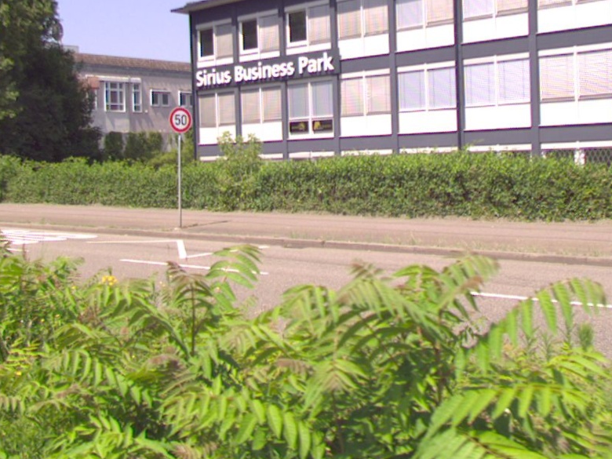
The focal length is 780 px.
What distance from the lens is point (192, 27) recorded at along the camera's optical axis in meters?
42.0

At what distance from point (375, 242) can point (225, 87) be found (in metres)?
27.7

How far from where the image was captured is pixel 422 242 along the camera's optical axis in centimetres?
1444

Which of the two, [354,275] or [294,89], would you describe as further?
[294,89]

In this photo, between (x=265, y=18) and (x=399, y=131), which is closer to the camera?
(x=399, y=131)

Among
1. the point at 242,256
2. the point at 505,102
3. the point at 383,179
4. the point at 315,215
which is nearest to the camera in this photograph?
the point at 242,256

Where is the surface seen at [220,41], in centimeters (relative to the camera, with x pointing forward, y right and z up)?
(4098, -452, 969)

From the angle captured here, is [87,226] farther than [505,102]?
No

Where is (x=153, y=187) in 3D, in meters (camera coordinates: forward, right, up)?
(25.36, -4.97, 1.34)

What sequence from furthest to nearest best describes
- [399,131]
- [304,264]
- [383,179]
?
[399,131]
[383,179]
[304,264]

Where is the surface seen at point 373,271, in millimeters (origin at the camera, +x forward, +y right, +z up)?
(11356, 981, -584)

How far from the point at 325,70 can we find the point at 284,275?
26.3m

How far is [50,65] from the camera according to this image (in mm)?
41468

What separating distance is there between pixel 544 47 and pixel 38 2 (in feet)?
79.0

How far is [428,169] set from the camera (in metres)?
18.8

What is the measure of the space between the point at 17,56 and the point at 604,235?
99.3 ft

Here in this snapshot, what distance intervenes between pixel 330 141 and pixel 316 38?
4.85m

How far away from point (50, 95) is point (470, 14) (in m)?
22.1

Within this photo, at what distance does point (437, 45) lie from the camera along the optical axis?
107ft

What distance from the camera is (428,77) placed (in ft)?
109

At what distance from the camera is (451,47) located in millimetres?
32283

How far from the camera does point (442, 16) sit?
32.6 m

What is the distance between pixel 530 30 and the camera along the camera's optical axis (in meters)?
29.9
